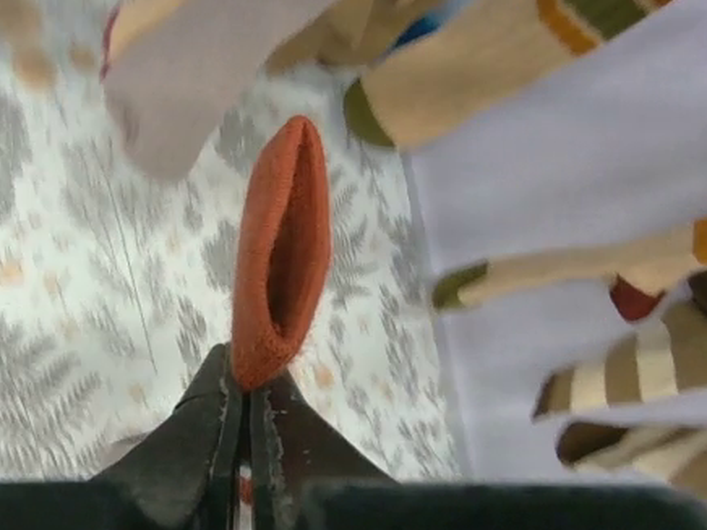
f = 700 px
Q1. the spot at pixel 670,472 vs the spot at pixel 634,182, which is further away
Format: JSON
A1. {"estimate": "spot at pixel 634,182"}

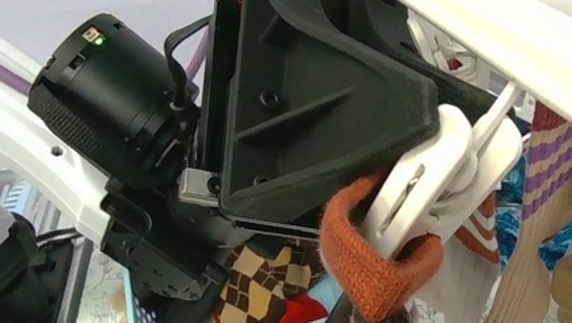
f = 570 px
Q2. the spot at pixel 396,24 vs the spot at pixel 326,66, which is further away
Format: JSON
A2. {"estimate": "spot at pixel 396,24"}

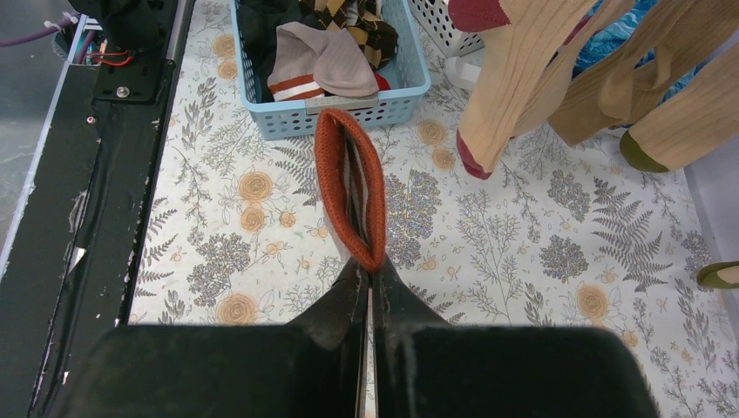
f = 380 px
Q3. the spot at pixel 520,111 vs the spot at pixel 112,74, which is further away
Format: JSON
A3. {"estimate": "spot at pixel 112,74"}

